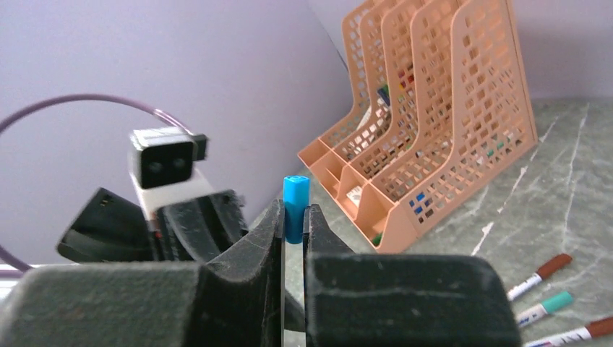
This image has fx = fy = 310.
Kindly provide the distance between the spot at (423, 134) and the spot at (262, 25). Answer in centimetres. About 47.7 cm
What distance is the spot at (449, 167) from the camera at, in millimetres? About 465 mm
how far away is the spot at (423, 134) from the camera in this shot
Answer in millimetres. About 524 mm
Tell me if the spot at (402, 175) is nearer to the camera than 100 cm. Yes
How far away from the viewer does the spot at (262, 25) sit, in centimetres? About 75.1 cm
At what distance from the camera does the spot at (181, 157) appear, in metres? About 0.243 m
